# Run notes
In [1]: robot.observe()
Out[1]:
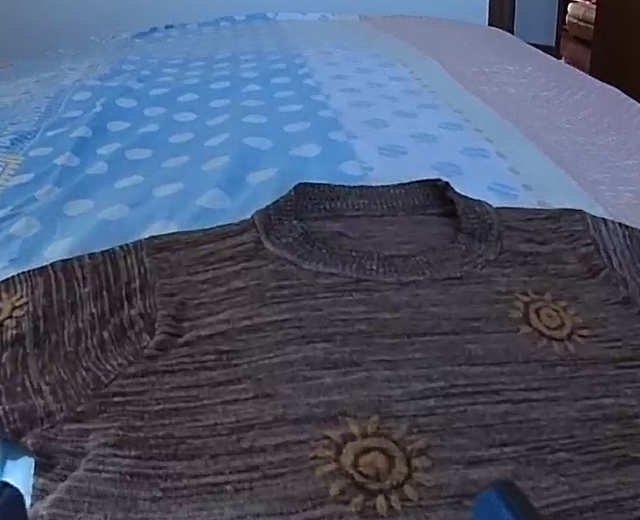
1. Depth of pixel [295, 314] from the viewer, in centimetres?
28.4 centimeters.
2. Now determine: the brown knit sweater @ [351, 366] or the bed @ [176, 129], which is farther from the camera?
The bed.
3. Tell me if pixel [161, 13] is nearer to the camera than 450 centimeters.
Yes.
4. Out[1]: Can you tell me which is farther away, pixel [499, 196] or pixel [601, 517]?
Pixel [499, 196].
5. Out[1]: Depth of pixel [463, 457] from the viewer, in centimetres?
21.8 centimeters.
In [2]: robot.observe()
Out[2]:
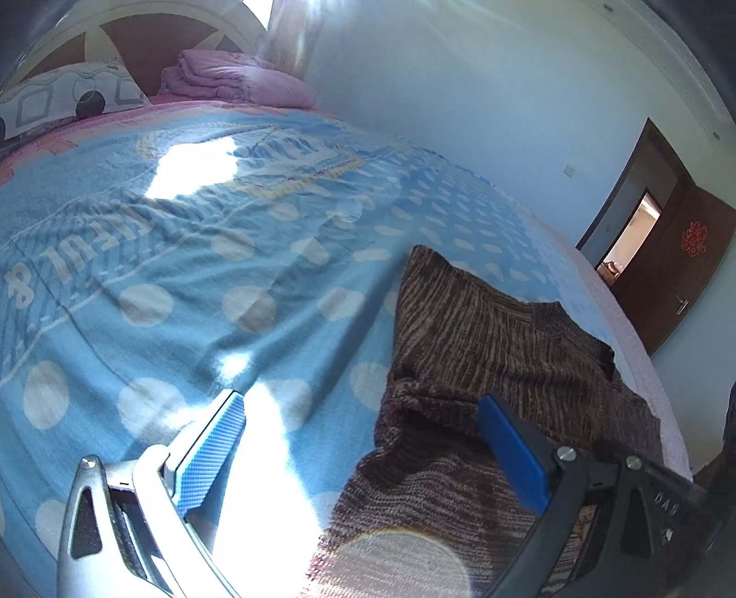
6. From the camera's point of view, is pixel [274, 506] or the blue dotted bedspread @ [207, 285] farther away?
The blue dotted bedspread @ [207, 285].
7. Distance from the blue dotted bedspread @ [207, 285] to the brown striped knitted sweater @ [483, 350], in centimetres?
16.7 centimeters.
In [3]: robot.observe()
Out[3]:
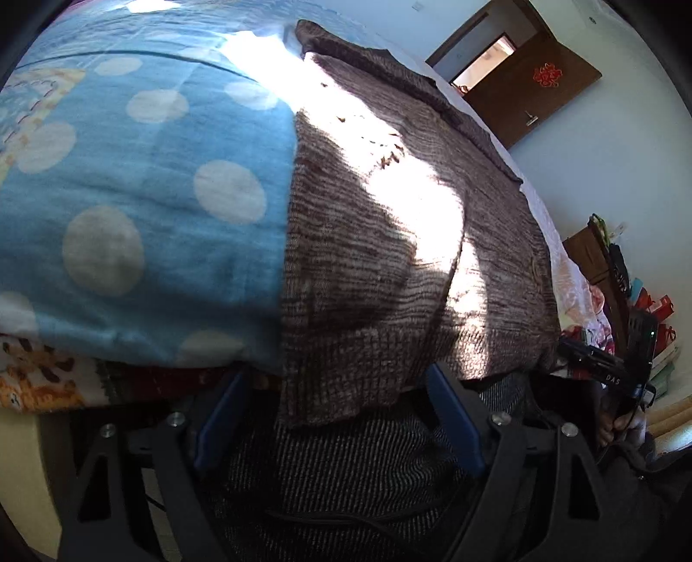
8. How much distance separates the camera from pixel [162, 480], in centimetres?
4.2 centimeters.
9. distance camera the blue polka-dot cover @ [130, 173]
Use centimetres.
6.4 centimeters.
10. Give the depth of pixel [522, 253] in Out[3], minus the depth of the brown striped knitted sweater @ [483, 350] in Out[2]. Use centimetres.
8.1 centimeters.
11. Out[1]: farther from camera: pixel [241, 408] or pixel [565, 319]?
Pixel [565, 319].
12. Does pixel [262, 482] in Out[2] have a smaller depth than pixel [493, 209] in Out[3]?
Yes.
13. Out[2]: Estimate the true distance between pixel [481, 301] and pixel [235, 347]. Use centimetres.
18.2 centimeters.
